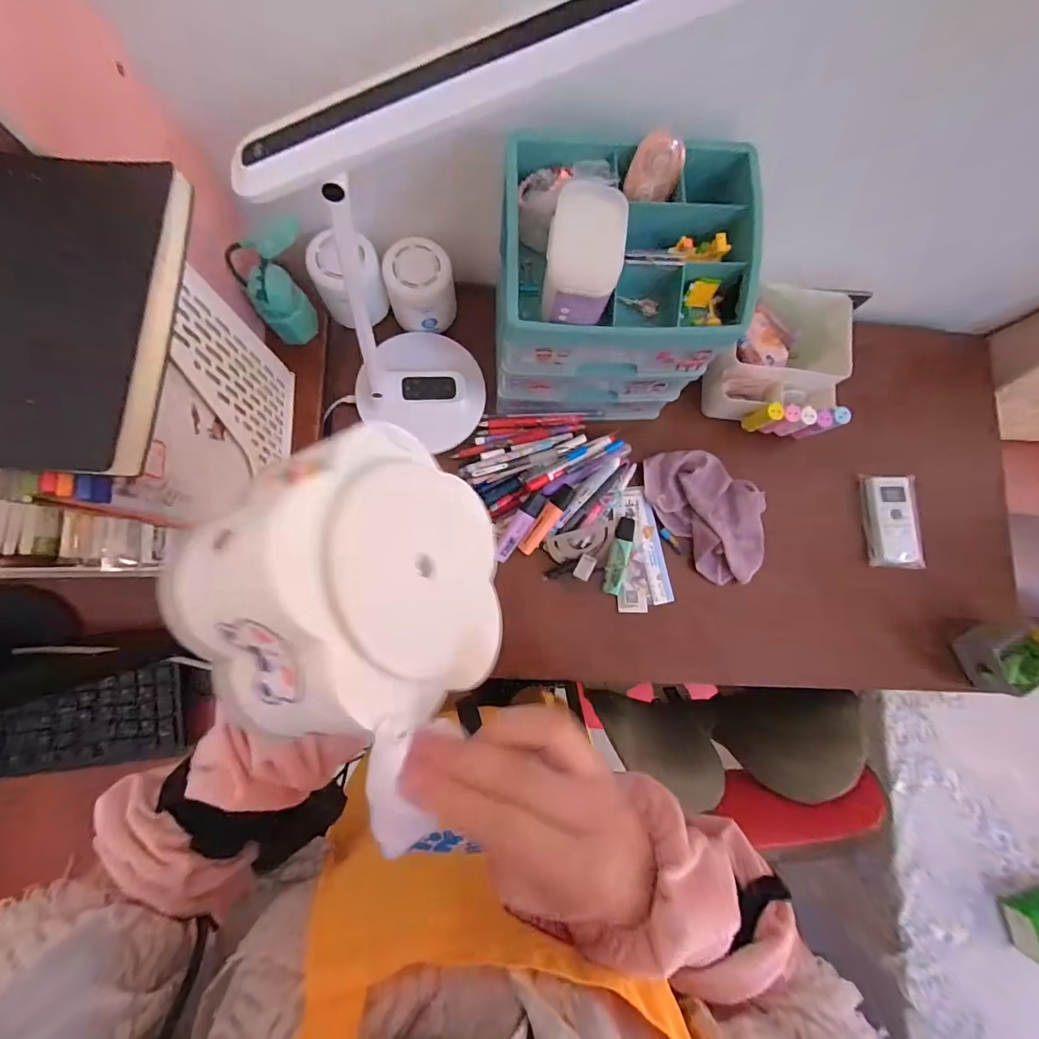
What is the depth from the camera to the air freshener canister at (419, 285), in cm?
59.7
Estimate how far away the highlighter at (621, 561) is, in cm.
61.3
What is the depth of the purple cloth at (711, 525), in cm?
62.7
